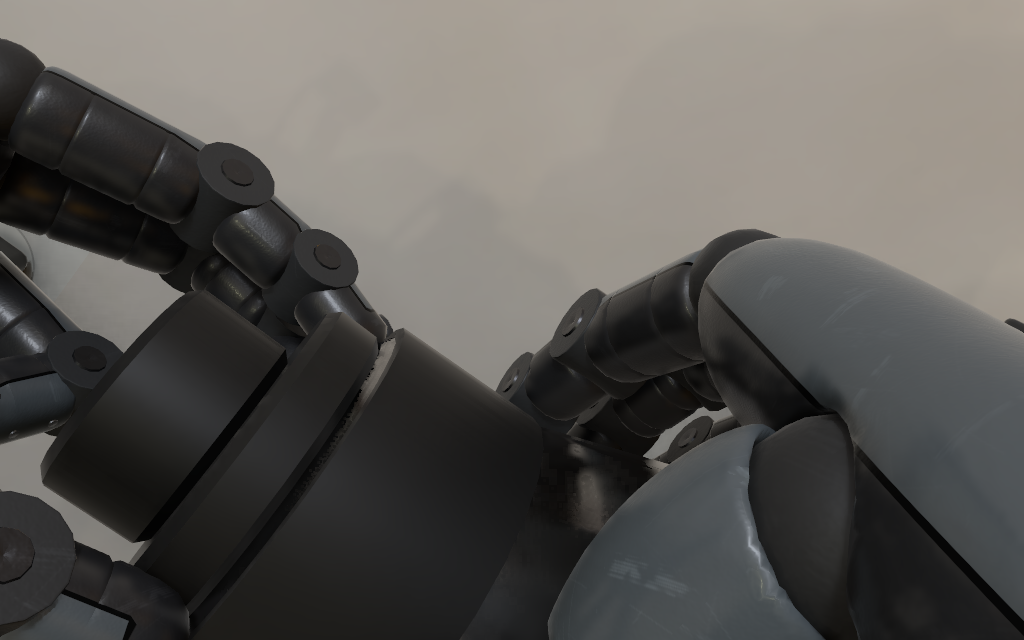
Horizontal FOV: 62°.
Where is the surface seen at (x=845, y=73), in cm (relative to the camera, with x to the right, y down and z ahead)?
(16.5, -12.2, 42.0)

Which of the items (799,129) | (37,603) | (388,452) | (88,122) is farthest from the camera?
(799,129)

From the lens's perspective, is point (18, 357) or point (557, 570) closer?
point (557, 570)

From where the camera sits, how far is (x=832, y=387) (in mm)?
88

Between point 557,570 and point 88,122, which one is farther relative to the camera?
point 88,122

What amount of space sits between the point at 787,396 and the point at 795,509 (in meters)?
0.017

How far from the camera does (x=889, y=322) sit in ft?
0.295

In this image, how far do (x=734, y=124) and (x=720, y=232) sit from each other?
0.179 ft

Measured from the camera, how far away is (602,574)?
0.092 m

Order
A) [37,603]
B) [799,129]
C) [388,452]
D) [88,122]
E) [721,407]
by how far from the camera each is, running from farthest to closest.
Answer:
[799,129] > [721,407] > [88,122] > [388,452] > [37,603]

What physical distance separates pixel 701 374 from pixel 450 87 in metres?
0.279

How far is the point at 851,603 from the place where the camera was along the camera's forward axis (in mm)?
74

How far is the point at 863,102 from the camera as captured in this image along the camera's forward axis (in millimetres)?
424

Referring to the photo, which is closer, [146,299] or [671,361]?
[671,361]

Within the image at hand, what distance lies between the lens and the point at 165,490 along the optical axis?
0.138 metres

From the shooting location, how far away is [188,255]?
7.80 inches

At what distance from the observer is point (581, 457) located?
16.1 cm

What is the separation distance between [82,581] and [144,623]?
1.0cm

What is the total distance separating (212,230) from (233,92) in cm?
26.2

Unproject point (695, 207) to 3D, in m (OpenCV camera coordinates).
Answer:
(0.094, -0.058, 0.437)

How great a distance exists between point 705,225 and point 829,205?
0.211 feet

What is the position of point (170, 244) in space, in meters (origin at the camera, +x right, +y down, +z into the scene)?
(-0.078, -0.017, 0.194)

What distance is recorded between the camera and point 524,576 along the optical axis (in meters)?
0.136
